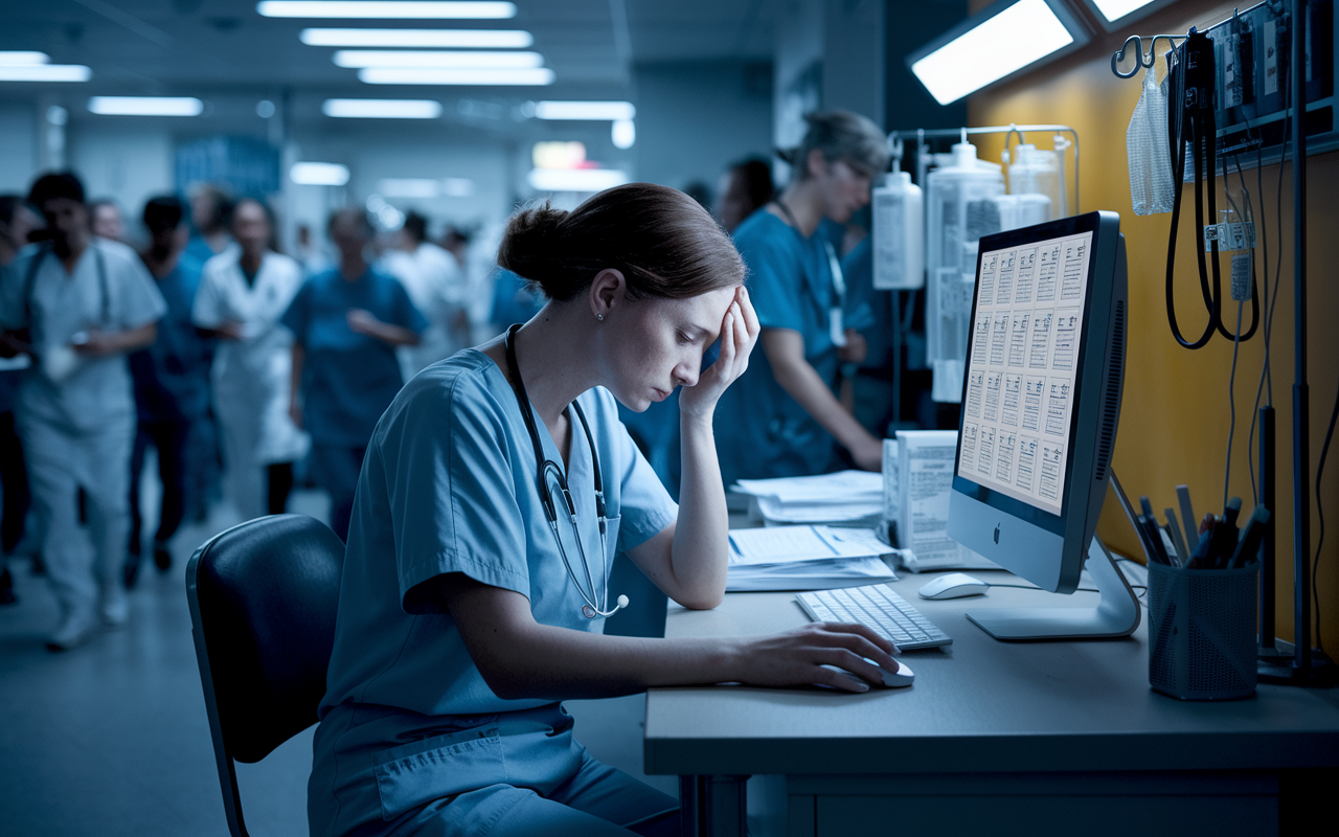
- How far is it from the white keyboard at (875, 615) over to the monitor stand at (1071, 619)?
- 0.21 m.
